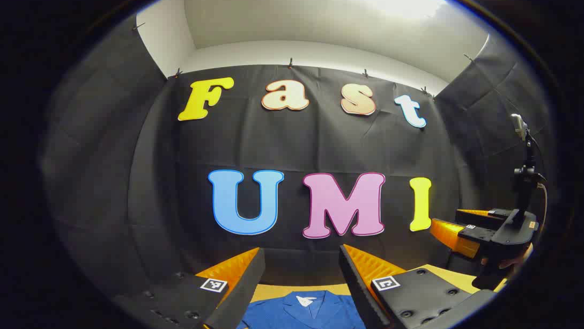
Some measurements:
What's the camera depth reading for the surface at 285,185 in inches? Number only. 27.9
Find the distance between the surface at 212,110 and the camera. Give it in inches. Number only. 30.5
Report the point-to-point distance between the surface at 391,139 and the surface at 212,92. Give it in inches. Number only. 38.5
